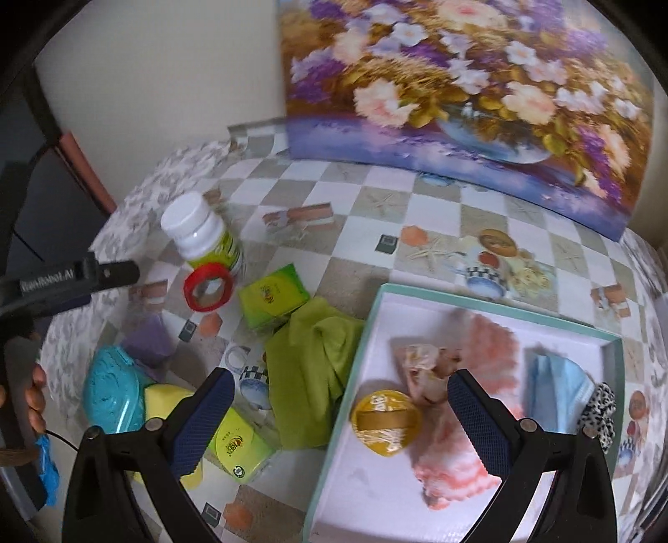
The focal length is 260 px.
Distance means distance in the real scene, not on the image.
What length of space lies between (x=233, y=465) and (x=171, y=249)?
1.032ft

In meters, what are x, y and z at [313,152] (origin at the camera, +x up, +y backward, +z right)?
(0.227, -0.365, -0.040)

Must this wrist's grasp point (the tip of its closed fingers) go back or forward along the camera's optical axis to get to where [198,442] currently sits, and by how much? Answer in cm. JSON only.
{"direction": "back", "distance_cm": 6.0}

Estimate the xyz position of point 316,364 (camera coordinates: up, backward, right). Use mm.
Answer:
(-54, -195, -17)

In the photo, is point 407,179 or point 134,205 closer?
point 407,179

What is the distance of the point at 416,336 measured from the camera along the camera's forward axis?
0.22 meters

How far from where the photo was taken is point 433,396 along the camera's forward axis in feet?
0.55

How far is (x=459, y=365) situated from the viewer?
0.17m

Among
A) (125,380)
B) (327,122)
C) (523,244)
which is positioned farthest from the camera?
(327,122)

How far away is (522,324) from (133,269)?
33.7cm

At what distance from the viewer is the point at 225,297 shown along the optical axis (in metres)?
0.26

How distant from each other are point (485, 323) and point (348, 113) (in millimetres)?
323

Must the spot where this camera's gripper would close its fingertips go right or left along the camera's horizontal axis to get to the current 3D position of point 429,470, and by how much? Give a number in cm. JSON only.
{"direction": "right", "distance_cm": 5.7}

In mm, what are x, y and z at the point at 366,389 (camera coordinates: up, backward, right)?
(-79, -203, 23)

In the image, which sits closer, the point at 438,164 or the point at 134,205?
the point at 438,164

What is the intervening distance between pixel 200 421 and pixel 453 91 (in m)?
0.39

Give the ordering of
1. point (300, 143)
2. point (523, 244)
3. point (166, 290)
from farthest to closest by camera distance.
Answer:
point (300, 143) → point (166, 290) → point (523, 244)

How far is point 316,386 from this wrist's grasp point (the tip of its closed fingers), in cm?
7.2

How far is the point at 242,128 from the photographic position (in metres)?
0.41

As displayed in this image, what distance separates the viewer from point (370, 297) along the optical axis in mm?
246

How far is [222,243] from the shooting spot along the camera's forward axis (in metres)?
0.24

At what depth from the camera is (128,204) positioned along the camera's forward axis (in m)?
0.45

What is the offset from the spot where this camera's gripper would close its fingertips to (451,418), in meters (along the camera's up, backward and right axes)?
(-0.045, -0.013, 0.073)

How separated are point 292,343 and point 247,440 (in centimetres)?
9.0

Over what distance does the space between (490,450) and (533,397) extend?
16.2 centimetres

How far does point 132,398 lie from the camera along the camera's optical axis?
0.14 metres

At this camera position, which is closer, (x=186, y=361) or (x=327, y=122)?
(x=186, y=361)
